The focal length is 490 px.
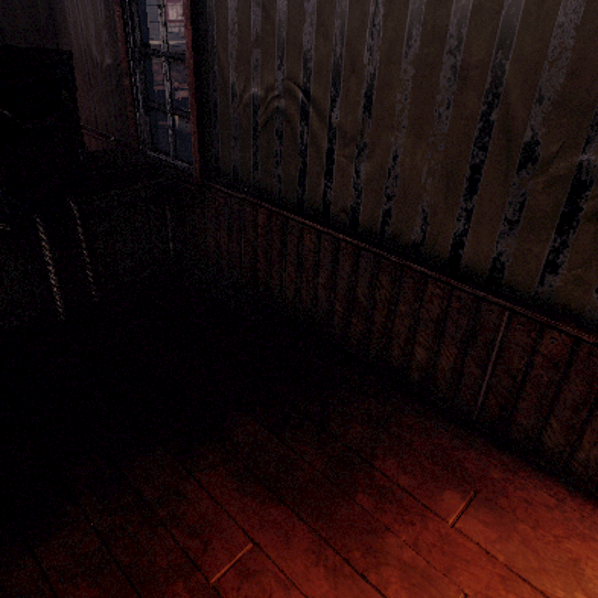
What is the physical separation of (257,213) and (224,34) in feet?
4.03

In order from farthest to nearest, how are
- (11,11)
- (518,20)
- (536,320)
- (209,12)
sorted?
(11,11), (209,12), (536,320), (518,20)

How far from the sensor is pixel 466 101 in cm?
226

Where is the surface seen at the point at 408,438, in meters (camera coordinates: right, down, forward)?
(0.60, 0.77, 2.83)

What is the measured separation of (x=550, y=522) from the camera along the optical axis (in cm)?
246

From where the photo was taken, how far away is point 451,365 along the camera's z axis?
287cm

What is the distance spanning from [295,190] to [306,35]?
3.10 feet

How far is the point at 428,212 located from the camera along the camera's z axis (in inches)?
103

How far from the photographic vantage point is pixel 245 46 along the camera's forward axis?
9.98ft

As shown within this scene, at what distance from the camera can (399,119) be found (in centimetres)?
252

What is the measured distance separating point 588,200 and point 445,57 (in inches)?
35.2

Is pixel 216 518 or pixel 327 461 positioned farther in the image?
pixel 327 461

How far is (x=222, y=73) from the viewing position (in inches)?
129

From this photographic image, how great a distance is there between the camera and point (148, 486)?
2.46 meters

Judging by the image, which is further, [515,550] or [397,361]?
[397,361]

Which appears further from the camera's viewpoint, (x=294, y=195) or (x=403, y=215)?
(x=294, y=195)

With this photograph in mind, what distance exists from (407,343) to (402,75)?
1.52 m

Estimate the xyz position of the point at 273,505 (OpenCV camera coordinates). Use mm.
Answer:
(-136, 993, 2423)

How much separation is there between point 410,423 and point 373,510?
2.06 ft

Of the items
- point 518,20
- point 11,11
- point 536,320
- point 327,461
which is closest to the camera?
point 518,20

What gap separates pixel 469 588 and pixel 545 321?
3.98 feet

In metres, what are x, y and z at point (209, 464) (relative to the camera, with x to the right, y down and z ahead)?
(-0.48, 0.86, 2.59)

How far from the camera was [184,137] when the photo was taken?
2233 centimetres
